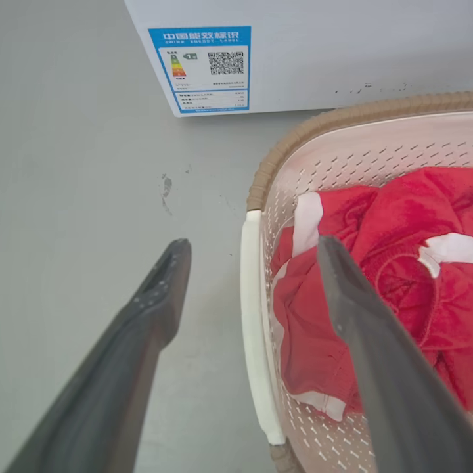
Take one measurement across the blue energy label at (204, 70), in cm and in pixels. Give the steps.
Actual size ≈ 7.3 cm
Endpoints: (162, 71), (249, 69)
Apparent size = sqrt((249 - 162)^2 + (71 - 69)^2) = 87 px
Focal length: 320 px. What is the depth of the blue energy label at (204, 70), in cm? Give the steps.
Depth = focal length * actual size / apparent size = 320 * 7.3 / 87 = 26.9 cm
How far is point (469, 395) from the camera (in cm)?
25.8
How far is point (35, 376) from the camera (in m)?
0.317
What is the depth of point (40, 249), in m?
0.353
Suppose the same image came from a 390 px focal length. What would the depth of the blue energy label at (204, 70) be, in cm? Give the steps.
Depth = focal length * actual size / apparent size = 390 * 7.3 / 87 = 32.7 cm
